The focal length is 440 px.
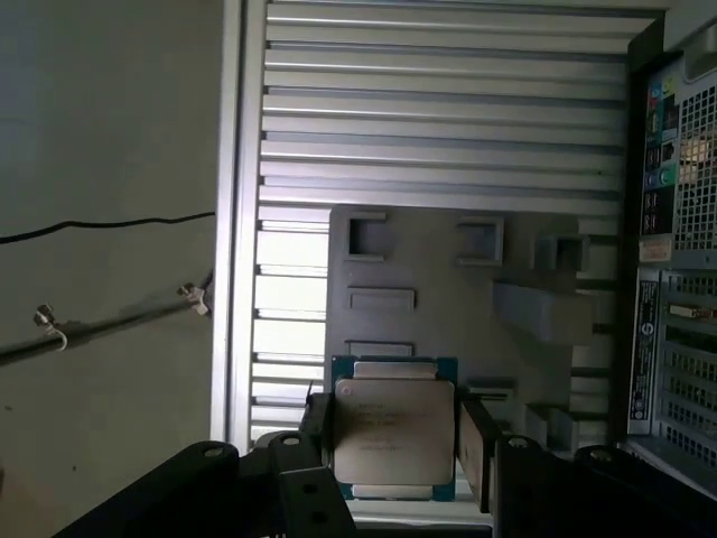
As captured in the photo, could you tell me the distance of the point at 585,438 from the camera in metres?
0.40

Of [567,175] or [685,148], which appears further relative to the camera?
[567,175]

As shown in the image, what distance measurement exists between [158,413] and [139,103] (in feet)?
2.90

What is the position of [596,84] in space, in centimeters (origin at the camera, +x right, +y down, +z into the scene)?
(20.7, -16.6, 38.3)

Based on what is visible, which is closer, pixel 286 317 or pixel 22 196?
pixel 286 317

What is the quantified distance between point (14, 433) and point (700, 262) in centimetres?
166.4

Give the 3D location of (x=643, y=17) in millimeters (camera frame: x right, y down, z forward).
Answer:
(245, -222, 379)

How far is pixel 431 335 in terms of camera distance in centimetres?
38.9

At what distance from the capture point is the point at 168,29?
1.23 meters

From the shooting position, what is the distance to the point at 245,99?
0.39m

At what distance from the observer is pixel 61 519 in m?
1.31

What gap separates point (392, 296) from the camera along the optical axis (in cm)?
37.8

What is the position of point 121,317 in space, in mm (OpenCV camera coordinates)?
(-329, 60, 608)

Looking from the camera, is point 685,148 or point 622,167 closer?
point 685,148

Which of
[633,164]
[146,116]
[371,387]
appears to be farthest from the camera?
[146,116]

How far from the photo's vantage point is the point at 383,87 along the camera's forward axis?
0.39 m

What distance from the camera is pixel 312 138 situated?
392mm

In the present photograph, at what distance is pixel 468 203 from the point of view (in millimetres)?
390

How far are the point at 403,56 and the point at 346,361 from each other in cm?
31.9

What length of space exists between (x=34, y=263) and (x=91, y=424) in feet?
1.61

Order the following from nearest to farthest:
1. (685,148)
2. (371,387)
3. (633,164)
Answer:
(371,387), (685,148), (633,164)

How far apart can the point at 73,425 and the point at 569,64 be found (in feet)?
4.92

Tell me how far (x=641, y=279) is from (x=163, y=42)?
4.393ft
